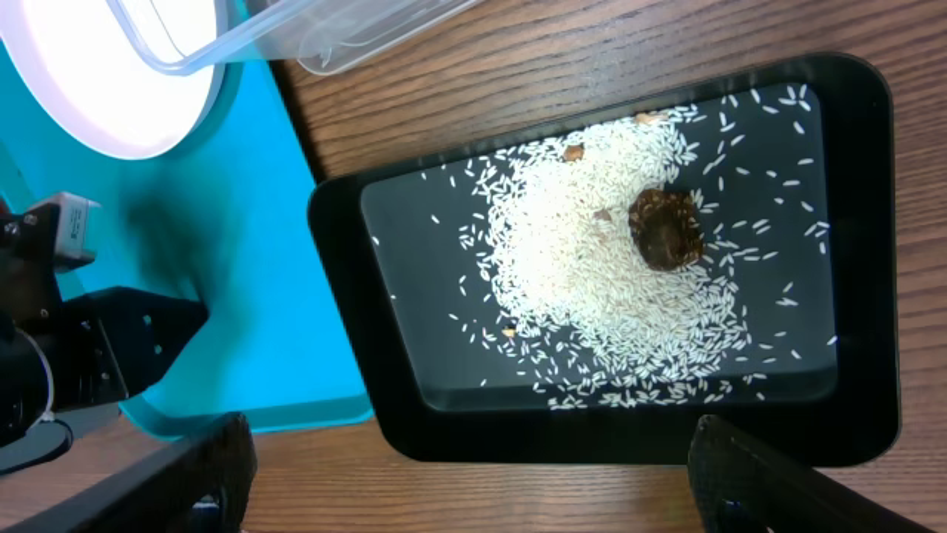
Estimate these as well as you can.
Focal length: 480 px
The lateral move that lines the hand up with the black tray at (x=826, y=413) is 184 mm to the right.
Relative to the end effector, the white plate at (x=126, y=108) falls on the left.
Along where the gripper points, the separation between its tips and the white plate is 277 mm.
I need to move sideways to line up with the teal tray at (x=204, y=205), and the move is 195 mm to the left.
